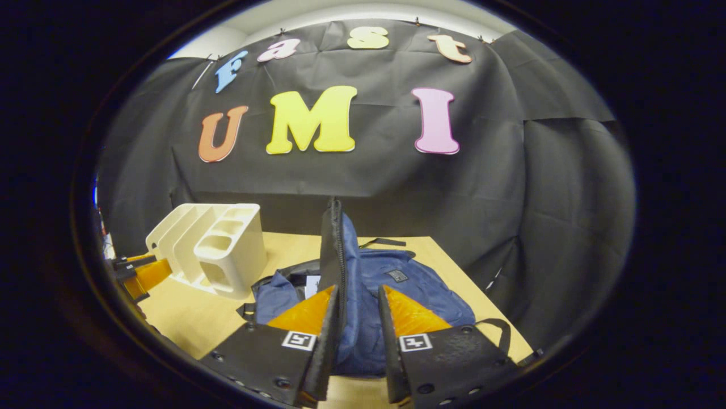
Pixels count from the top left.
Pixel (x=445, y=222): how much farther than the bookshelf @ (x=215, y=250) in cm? 35.1
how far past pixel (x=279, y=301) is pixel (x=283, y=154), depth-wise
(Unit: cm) 31.3
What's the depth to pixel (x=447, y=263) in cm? 55.0
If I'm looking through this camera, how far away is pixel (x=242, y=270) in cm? 33.6
